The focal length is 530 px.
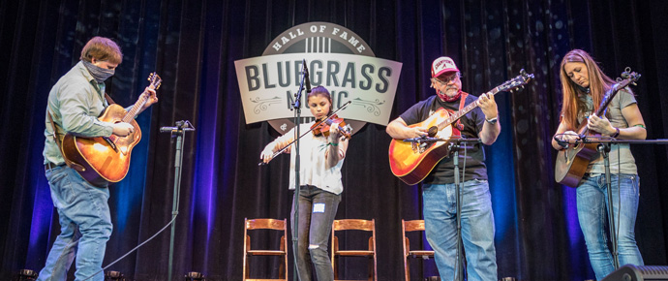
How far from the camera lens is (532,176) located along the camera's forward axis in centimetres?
582

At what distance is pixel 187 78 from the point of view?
6.09 m

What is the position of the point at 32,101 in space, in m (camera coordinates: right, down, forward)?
(-3.33, -0.43, 5.87)

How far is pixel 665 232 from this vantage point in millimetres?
5527

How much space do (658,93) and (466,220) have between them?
3.61 m

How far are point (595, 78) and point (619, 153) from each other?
0.53 meters

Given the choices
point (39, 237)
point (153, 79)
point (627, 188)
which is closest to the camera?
point (627, 188)

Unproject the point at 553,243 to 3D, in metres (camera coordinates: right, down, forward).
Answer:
(2.32, 1.09, 5.64)

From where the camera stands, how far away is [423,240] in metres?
5.80

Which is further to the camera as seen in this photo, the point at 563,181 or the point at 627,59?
the point at 627,59

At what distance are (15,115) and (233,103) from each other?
7.83 ft

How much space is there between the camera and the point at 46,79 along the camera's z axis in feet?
19.9

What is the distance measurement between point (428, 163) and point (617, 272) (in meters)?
2.00

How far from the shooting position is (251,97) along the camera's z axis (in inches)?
239

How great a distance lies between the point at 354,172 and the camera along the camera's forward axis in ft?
19.5

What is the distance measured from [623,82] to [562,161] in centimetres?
65

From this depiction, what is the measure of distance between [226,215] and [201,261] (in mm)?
544

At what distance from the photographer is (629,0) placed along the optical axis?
6.02 metres

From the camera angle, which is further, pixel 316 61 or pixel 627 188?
pixel 316 61

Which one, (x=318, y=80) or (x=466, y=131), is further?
(x=318, y=80)

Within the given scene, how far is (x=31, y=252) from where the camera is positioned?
5590 millimetres

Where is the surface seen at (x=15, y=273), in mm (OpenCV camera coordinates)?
(-3293, 1374, 5492)

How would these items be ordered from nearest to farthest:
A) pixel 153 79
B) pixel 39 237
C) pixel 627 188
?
1. pixel 627 188
2. pixel 153 79
3. pixel 39 237
